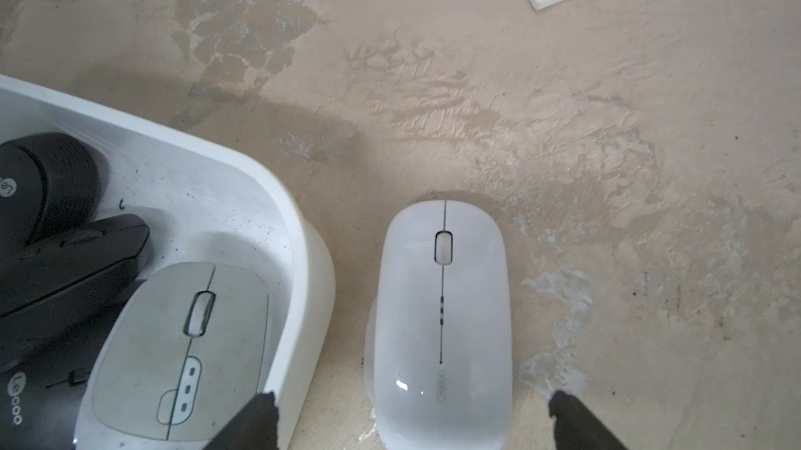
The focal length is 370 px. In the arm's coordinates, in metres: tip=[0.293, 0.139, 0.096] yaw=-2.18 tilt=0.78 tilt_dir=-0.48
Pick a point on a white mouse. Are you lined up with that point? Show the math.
White mouse: pixel (436, 357)
Spot straight below the gripper: (431, 391)
Offset right in the image: about 0.002 m
Offset up in the image: about 0.011 m
Image right, in the arm's axes = (cos(yaw), sin(yaw)) = (cos(-2.18), sin(-2.18)) = (-0.572, -0.820)
Image up, in the arm's axes = (-sin(yaw), cos(yaw)) = (0.820, -0.572)
Move = offset right * image right + offset up * image up = 0.002 * (-0.572, -0.820) + 0.011 * (0.820, -0.572) = (0.008, -0.008) m
Goal = tip + move = (0.293, 0.139) + (0.008, -0.008) = (0.301, 0.131) m
Distance to move = sqrt(0.008^2 + (-0.008)^2) = 0.011 m
Lined up (within 0.02 m)? 0.011 < 0.02, so yes
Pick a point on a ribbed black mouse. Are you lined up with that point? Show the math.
Ribbed black mouse: pixel (9, 310)
Spot straight below the gripper: (431, 391)
Offset right in the image: about -0.177 m
Offset up in the image: about 0.026 m
Image right, in the arm's axes = (cos(yaw), sin(yaw)) = (cos(-2.18), sin(-2.18)) = (-0.572, -0.820)
Image up, in the arm's axes = (-sin(yaw), cos(yaw)) = (0.820, -0.572)
Move = offset right * image right + offset up * image up = -0.177 * (-0.572, -0.820) + 0.026 * (0.820, -0.572) = (0.123, 0.130) m
Goal = tip + move = (0.293, 0.139) + (0.123, 0.130) = (0.416, 0.269) m
Distance to move = sqrt(0.123^2 + 0.130^2) = 0.179 m
Lined up (within 0.02 m)? 0.179 >= 0.02, so no
